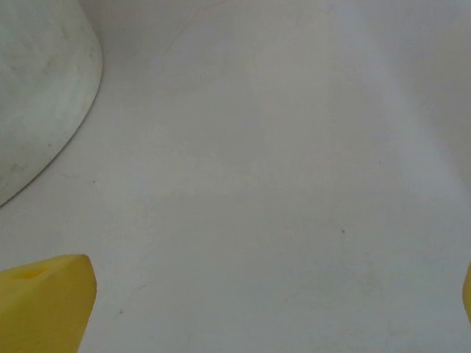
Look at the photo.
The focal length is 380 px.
the pale ribbed bin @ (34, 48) lateral side relative to the gripper: Left
the pale ribbed bin approach depth from fingertips: 11.4 centimeters
in-hand camera vertical offset from the tool axis to the pale ribbed bin: 3.1 centimeters up
